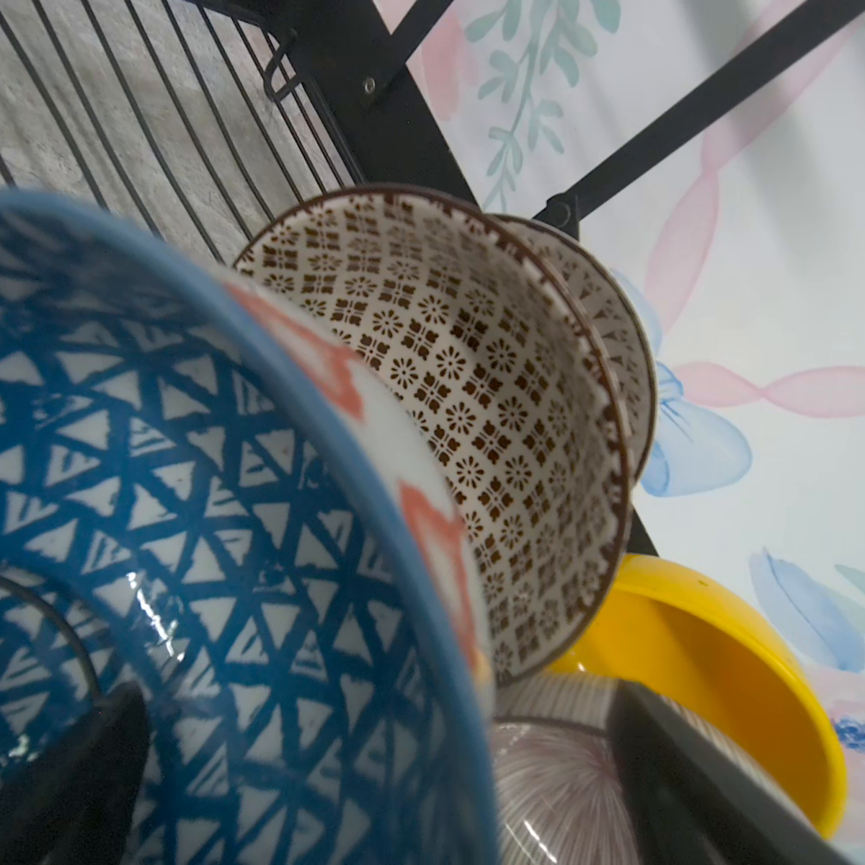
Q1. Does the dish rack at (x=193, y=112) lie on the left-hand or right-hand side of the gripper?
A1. left

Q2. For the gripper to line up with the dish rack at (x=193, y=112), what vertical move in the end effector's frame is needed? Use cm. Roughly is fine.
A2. up 11 centimeters

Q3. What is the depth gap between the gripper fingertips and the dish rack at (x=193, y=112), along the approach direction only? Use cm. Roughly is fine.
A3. 18 centimeters

